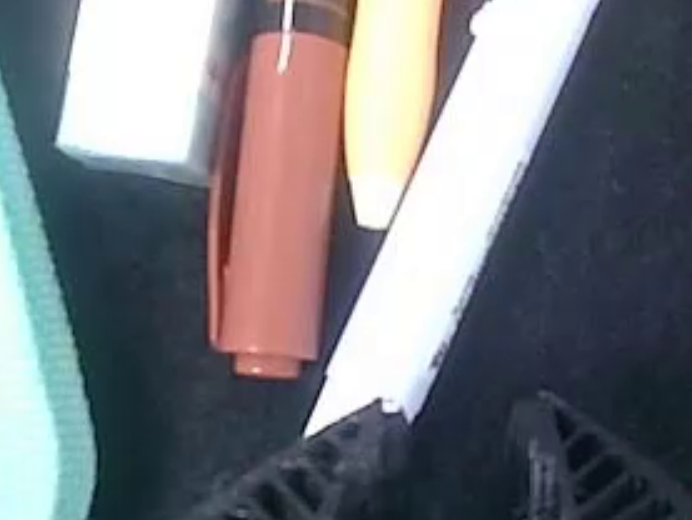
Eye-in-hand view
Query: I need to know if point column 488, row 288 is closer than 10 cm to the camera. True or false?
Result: False.
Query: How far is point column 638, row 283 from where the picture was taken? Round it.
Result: 14 cm.
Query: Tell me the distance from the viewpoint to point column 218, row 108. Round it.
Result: 14 cm.
